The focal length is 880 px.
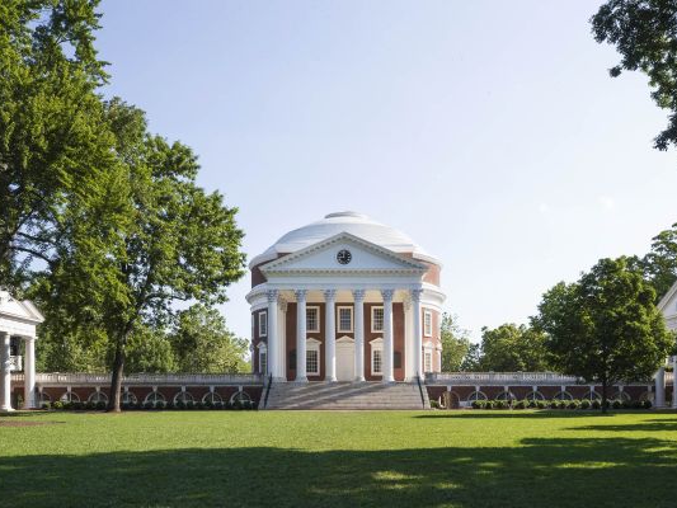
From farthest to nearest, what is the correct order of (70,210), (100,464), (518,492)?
(70,210) > (100,464) > (518,492)

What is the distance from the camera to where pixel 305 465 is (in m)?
17.0

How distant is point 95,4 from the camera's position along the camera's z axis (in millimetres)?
34264

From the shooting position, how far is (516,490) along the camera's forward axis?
13.5 metres

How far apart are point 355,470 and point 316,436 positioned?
10.1 meters

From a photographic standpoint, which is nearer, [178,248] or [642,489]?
[642,489]

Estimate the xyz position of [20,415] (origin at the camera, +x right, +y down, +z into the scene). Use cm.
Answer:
(-1614, 823, 4466)

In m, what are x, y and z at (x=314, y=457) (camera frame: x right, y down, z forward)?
(-0.51, 4.31, 18.52)

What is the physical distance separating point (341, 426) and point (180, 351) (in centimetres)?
2383

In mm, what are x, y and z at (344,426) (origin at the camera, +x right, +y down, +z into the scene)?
(234, 6325, 32187)

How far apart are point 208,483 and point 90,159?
19434 mm

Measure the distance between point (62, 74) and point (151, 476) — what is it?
2137 centimetres

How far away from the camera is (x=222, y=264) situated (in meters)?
52.2

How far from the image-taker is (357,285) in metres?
67.5

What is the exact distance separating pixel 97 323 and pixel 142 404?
1983 cm

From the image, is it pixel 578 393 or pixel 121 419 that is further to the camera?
pixel 578 393

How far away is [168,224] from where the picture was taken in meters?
47.2

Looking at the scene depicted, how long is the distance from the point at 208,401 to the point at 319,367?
12471 mm

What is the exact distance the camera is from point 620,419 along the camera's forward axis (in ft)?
131

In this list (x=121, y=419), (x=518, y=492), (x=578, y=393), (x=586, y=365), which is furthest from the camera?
(x=578, y=393)

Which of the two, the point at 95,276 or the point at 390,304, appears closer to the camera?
the point at 95,276

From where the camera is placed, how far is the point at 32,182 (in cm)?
3112

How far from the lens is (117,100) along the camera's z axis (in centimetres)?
4124
